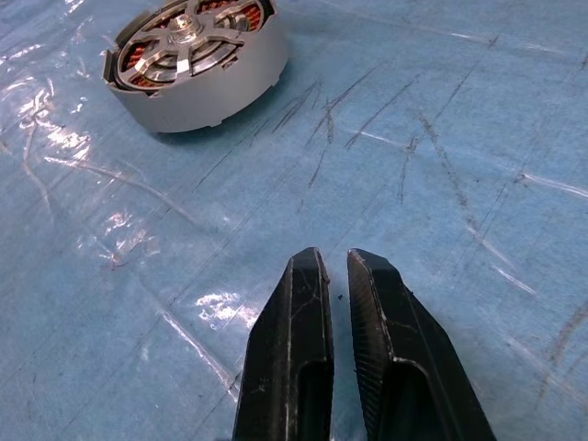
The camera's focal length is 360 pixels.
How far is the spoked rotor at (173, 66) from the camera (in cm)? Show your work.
Real span ≈ 9.3 cm
Edge pixels: (104, 66), (285, 66)
Span in the image = 285 − 104 = 181 px
Depth = focal length × real span ÷ span in the image = 360 × 9.3 ÷ 181 = 18.5 cm
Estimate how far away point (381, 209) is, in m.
0.128
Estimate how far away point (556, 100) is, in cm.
13.1
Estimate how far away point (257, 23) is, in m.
0.170
